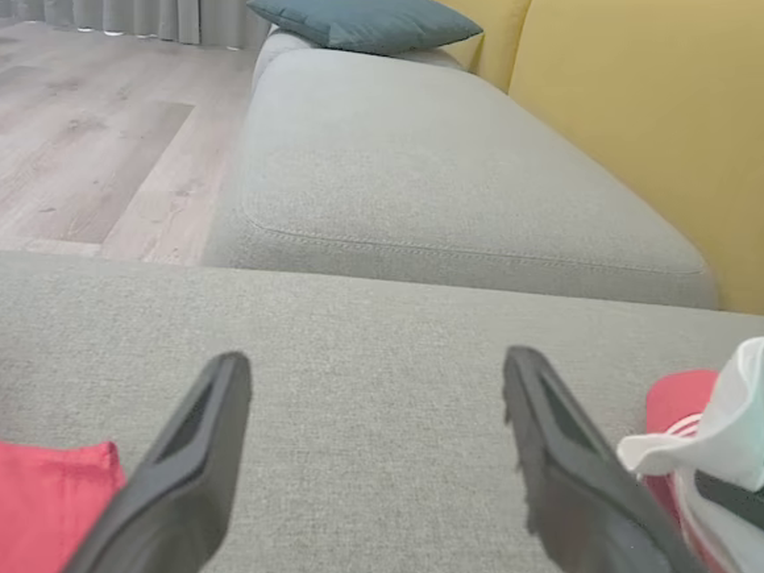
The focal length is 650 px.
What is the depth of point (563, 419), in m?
0.09
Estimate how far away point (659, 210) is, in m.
0.89
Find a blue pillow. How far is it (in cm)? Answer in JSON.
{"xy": [357, 17], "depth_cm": 158.9}
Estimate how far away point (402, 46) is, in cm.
164.6
